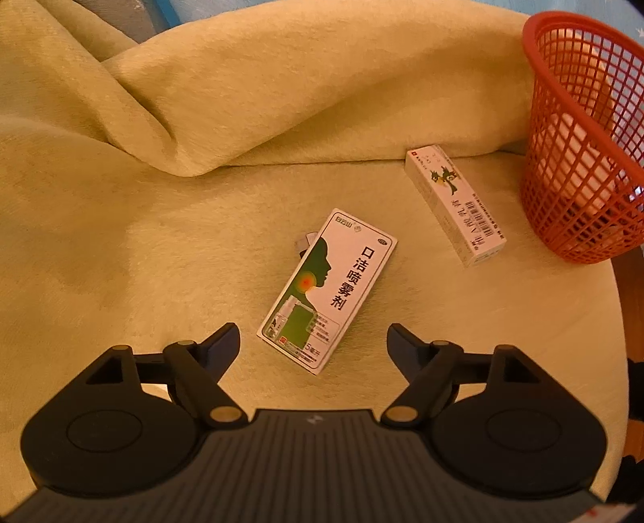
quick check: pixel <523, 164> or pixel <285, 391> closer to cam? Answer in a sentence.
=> It looks like pixel <285, 391> is nearer.
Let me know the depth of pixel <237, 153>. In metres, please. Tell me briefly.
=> About 0.269 m from the camera.
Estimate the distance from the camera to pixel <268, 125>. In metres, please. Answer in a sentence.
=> The camera is 0.247 m from pixel <268, 125>.
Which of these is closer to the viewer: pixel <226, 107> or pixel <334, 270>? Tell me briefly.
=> Pixel <334, 270>, by the look of it.
